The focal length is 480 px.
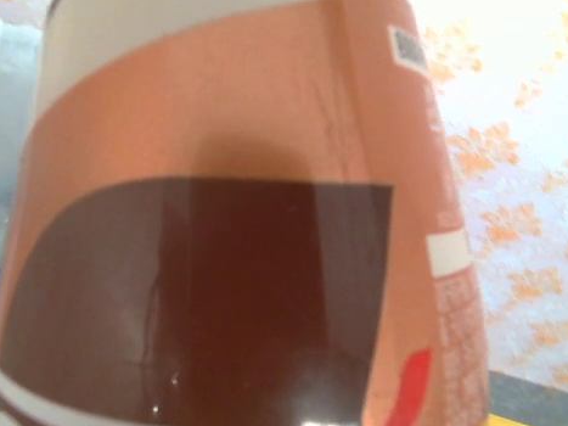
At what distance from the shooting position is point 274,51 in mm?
54

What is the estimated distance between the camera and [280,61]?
0.05m

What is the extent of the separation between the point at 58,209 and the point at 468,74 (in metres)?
0.37

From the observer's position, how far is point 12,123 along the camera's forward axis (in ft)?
1.19

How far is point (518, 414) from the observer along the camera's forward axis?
1.939 ft

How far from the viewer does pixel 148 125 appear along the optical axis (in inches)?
2.01

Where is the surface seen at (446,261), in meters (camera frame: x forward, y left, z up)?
(0.059, -0.019, -0.006)

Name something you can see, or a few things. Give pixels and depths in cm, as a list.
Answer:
- brown bottle (240, 245): 4.8 cm

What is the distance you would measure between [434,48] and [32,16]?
312 mm

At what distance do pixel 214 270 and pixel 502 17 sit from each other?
0.36 meters

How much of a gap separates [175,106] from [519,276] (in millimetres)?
531

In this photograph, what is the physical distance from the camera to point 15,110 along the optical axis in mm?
355

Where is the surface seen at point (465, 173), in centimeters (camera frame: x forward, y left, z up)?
(43.1, -15.7, 3.4)

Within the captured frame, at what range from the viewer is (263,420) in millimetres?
44

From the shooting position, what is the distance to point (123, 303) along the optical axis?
1.86 inches

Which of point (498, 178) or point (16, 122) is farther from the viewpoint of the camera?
point (498, 178)

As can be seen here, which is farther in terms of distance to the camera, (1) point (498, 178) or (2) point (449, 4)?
(1) point (498, 178)

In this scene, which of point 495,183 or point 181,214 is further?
point 495,183
